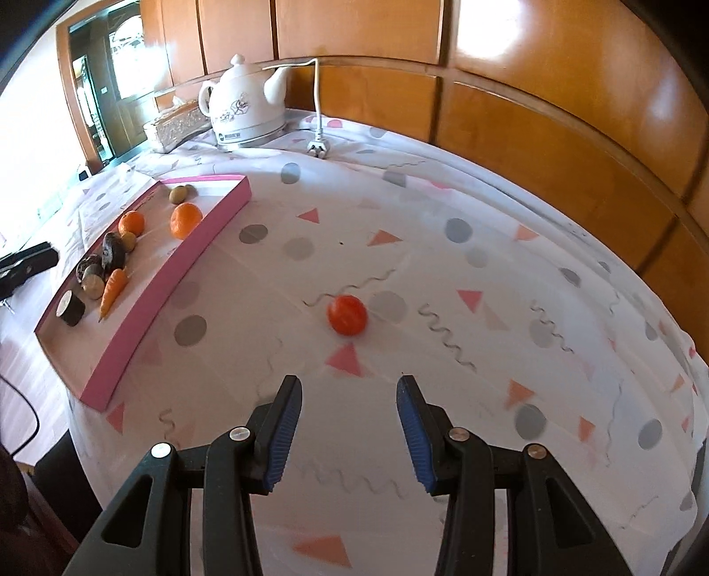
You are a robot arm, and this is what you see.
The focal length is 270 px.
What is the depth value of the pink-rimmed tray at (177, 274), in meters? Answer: 0.222 meters
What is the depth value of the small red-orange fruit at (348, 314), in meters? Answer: 0.192 meters
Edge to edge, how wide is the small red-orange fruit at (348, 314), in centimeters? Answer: 3.0 centimeters
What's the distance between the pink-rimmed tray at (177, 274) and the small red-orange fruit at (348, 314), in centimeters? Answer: 17.0 centimeters
